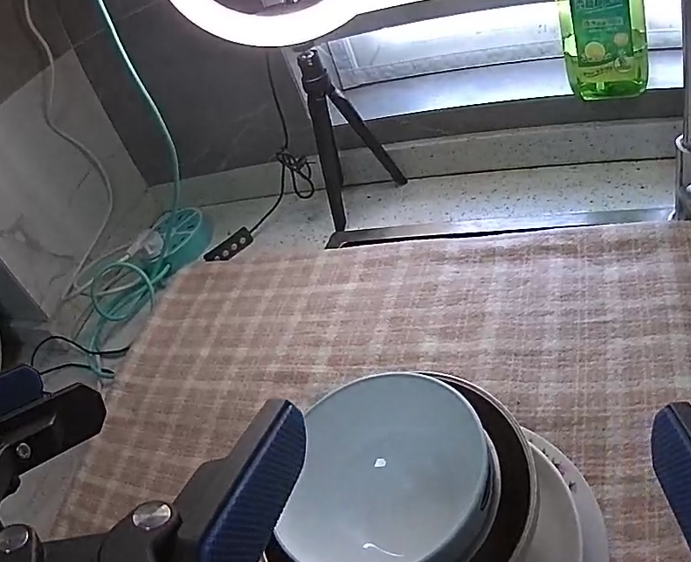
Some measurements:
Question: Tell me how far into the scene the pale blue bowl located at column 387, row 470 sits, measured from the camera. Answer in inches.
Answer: That's 9.5 inches.

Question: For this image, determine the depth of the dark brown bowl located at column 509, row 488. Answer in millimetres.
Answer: About 219 millimetres.

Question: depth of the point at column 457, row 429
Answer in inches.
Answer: It's roughly 9.1 inches from the lens.

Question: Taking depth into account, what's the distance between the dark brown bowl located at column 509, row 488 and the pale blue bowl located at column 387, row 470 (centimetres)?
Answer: Looks like 5.7 centimetres.

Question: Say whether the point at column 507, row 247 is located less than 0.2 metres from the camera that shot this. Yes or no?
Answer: no

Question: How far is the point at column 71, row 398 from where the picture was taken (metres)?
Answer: Looks like 0.171 metres.

